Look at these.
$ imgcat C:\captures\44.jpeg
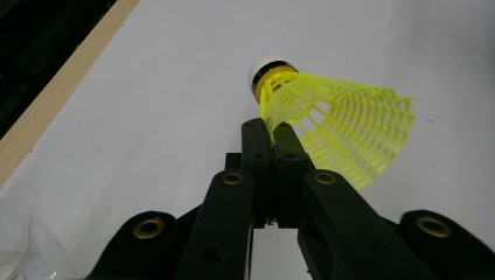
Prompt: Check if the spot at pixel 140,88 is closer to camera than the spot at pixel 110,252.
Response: no

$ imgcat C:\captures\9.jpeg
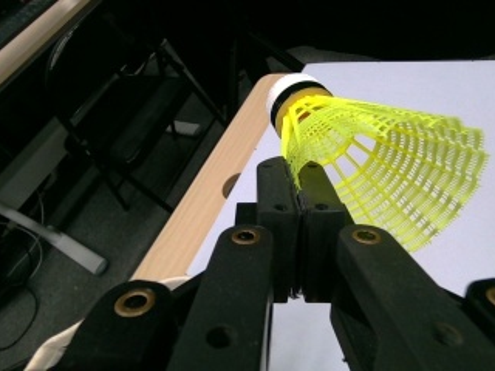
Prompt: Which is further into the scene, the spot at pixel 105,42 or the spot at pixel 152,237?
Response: the spot at pixel 152,237

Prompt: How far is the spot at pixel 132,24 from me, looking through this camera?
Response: 108.5 cm

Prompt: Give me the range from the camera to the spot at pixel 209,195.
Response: 52.2 cm

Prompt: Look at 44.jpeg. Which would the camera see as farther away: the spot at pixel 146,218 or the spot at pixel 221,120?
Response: the spot at pixel 221,120

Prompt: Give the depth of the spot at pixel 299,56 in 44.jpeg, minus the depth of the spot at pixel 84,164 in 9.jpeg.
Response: -168.7 cm

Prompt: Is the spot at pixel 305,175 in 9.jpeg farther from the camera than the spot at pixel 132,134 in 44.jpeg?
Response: no

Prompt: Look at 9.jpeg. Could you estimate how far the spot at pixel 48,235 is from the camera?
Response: 154.5 cm

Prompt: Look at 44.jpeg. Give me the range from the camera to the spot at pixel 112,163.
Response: 24.7 cm

